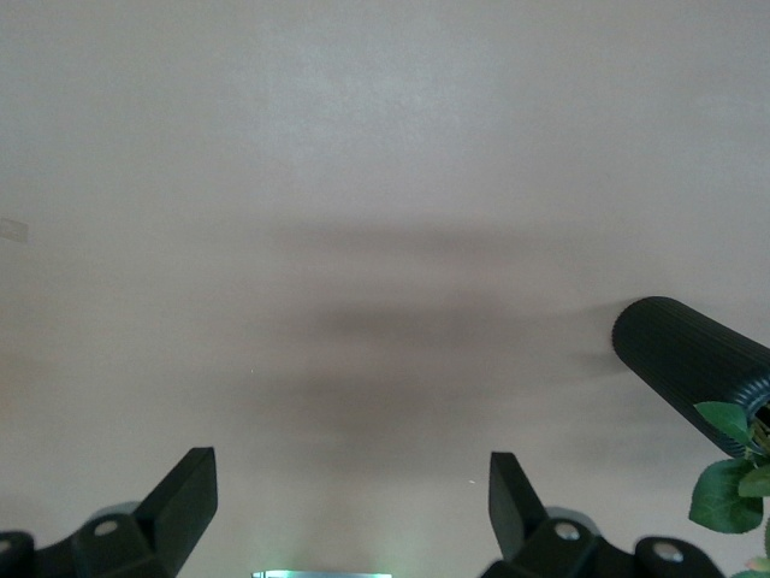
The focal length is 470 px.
Sideways adjustment for the black ribbed cylinder at [693, 360] (centimetres)? Return JSON. Positive means right. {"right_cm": 29.5}
Estimate how much forward motion is left before the fingertips draw level with the black ribbed cylinder at [693, 360]. Give it in centimetres. Return JSON. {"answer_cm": 25.6}
